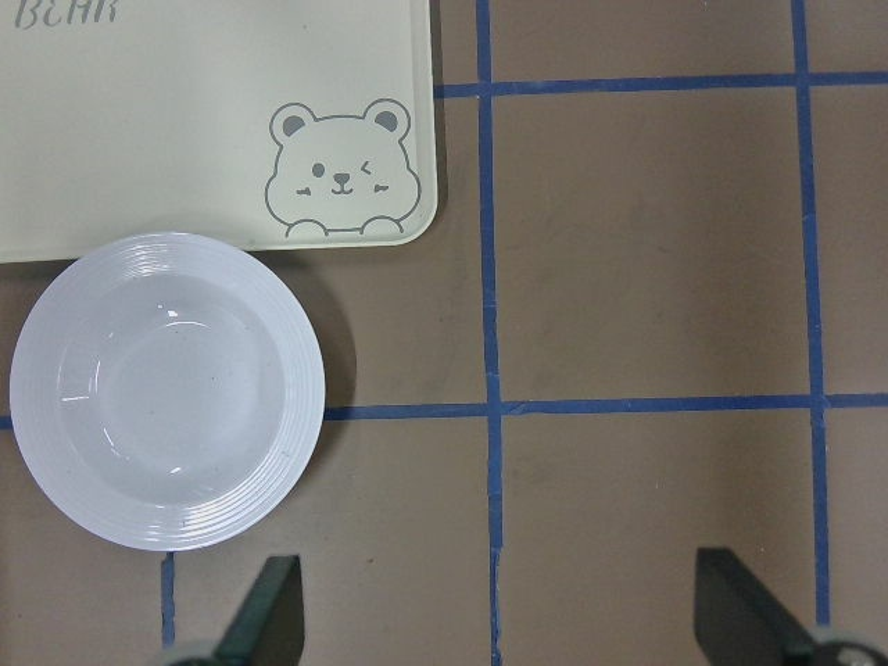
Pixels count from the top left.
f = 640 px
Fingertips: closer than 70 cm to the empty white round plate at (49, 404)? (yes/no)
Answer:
Yes.
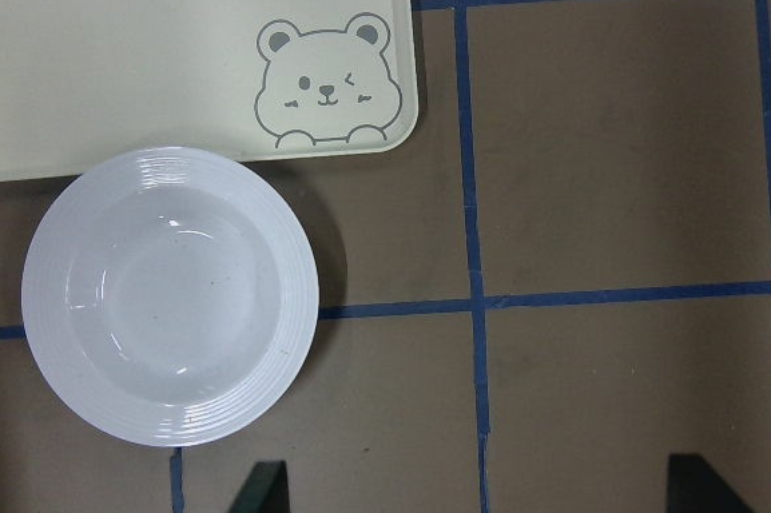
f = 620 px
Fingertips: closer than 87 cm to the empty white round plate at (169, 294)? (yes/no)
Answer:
Yes.
